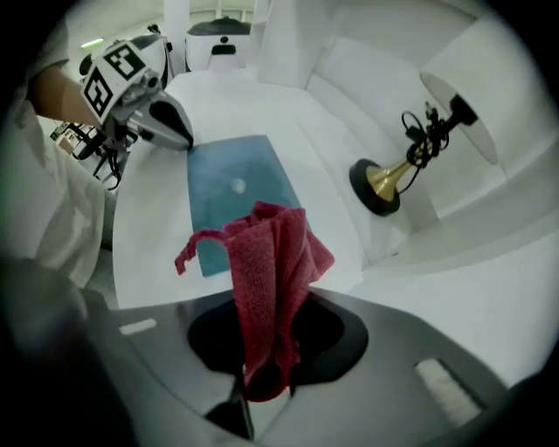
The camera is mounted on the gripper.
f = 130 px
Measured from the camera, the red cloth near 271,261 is 3 in away.
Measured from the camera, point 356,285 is 7 in away.
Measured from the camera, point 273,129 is 10 in away.
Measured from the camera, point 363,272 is 7 in away.
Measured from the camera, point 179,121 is 6 in away.
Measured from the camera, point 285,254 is 3 in away.
